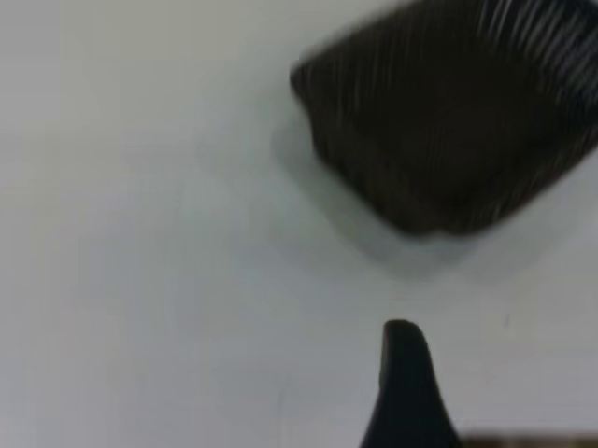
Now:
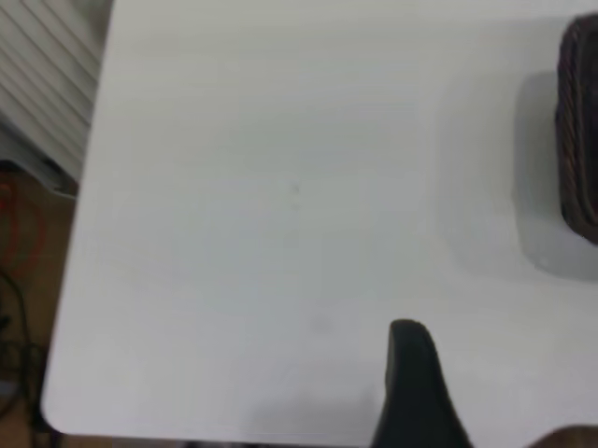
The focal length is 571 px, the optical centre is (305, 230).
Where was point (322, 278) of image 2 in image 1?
[218, 266]
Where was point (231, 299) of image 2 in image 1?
[111, 282]
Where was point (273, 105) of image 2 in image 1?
[180, 93]
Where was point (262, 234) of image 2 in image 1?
[154, 218]
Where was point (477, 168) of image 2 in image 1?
hidden
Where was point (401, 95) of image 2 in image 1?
hidden
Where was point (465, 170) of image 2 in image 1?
hidden
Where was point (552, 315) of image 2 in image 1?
[453, 315]
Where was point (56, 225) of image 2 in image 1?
out of view
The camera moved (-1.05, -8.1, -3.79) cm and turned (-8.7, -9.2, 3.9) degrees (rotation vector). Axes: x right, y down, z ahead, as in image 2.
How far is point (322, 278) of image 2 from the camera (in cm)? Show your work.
In image 1: (218, 266)
Lens distortion: small
With the camera's turn undone = (218, 266) rotated by (8.7, 9.2, -3.9) degrees = (310, 182)
Disparity in y = 182 - 278 = -96 px
Pixels from centre = 182 - 230 = -48 px
Depth = (focal length · move down - pixels from centre · move ahead) / disparity = (571 · (-8.1) - (-48) · (-3.79)) / (-96) = (-4625.1 - 181.92) / (-96) = -4807.02 / (-96) = 50.1 cm
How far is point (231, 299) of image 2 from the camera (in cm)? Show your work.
In image 1: (111, 282)
Lens distortion: small
With the camera's turn undone = (111, 282) rotated by (8.7, 9.2, -3.9) degrees = (210, 204)
Disparity in y = 204 - 299 = -95 px
Pixels from centre = 204 - 230 = -26 px
Depth = (focal length · move down - pixels from centre · move ahead) / disparity = (571 · (-8.1) - (-26) · (-3.79)) / (-95) = (-4625.1 - 98.54) / (-95) = -4723.64 / (-95) = 49.7 cm
